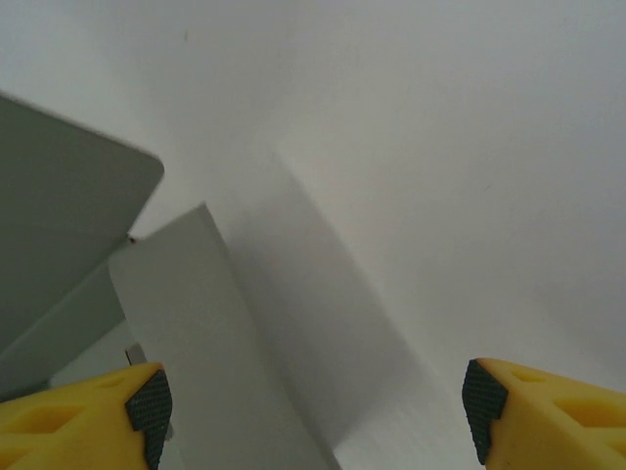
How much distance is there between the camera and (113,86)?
203 mm

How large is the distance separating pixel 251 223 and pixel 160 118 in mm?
76

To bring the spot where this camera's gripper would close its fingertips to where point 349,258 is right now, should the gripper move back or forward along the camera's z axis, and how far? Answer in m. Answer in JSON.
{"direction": "forward", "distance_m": 0.051}

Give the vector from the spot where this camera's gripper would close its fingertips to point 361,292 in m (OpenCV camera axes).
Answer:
(0.016, -0.014, 0.048)

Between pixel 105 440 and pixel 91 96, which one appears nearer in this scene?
pixel 105 440

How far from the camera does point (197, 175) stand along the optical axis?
17.5cm

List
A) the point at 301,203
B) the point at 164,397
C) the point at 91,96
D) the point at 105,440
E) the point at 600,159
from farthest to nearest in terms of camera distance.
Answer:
the point at 91,96 → the point at 301,203 → the point at 600,159 → the point at 164,397 → the point at 105,440

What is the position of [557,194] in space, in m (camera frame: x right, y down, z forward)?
(0.077, -0.013, 0.121)

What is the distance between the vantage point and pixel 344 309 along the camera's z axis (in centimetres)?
14.3

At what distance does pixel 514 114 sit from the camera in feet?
0.418

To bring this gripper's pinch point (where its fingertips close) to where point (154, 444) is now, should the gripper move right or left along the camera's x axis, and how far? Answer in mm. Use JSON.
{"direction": "left", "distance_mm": 38}

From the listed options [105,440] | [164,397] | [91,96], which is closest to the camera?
[105,440]

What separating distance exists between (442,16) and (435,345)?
119 millimetres

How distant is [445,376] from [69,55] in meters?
0.258

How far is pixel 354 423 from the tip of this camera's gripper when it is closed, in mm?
57

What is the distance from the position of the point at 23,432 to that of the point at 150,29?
0.194 m

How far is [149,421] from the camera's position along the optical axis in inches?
3.32

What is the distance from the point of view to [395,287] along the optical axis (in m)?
0.137

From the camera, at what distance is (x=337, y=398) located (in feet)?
0.462

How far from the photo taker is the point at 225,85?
17.4 centimetres

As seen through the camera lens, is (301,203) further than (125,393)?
Yes

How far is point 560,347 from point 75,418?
0.128 meters

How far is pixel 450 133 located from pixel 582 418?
3.71 inches

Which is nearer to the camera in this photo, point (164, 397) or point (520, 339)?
point (164, 397)

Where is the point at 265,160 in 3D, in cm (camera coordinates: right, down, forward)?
(-2.1, -3.1, 16.2)

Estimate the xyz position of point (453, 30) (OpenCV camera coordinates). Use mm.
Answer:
(50, -74, 138)

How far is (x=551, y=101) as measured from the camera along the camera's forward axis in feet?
0.405
